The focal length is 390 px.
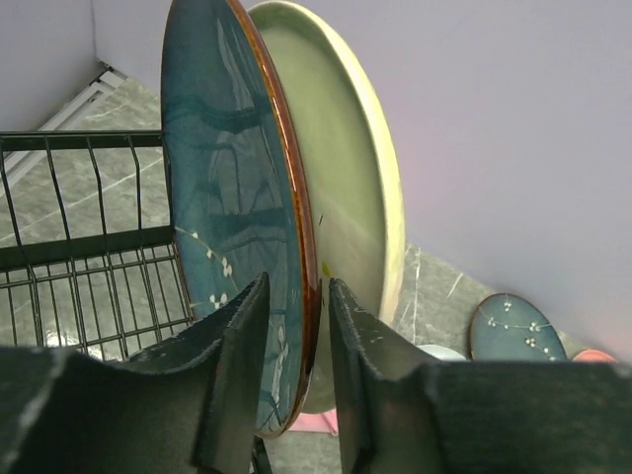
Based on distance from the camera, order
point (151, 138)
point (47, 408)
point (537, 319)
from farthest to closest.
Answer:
point (537, 319), point (151, 138), point (47, 408)

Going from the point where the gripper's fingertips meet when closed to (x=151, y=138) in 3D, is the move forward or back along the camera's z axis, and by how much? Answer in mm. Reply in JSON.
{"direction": "forward", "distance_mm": 118}

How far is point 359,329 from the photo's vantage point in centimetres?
9.2

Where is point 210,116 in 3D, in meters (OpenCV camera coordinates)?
(-0.049, -0.059, 0.183)

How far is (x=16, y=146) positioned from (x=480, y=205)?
1.738 feet

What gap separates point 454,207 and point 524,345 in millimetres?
285

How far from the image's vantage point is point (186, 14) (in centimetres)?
16.2

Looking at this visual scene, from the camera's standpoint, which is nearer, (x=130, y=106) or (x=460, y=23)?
(x=460, y=23)

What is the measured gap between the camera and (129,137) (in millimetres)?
260

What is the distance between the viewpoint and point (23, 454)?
0.097 feet

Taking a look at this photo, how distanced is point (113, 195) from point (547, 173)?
0.55 metres

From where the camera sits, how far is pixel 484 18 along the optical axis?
0.37 meters

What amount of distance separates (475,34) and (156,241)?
405 mm

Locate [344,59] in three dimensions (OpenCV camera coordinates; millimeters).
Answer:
(10, -62, 132)

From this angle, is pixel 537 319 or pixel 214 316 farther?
pixel 537 319

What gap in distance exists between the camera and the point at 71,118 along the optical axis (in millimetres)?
518

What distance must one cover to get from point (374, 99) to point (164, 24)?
0.49 m

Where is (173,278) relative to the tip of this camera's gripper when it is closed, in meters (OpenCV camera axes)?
(-0.165, 0.030, 0.317)

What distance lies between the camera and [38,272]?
1.333 ft

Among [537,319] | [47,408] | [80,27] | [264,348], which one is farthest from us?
[537,319]

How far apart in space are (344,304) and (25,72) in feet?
1.77

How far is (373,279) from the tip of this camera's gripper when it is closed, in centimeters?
3.1

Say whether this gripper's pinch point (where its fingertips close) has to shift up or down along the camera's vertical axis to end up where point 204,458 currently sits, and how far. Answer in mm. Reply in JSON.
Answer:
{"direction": "down", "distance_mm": 22}

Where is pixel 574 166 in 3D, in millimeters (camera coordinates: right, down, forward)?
(311, -88, 458)

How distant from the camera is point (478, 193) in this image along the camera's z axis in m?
0.54

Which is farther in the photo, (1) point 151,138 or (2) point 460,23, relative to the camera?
(2) point 460,23

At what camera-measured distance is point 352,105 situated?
132 mm
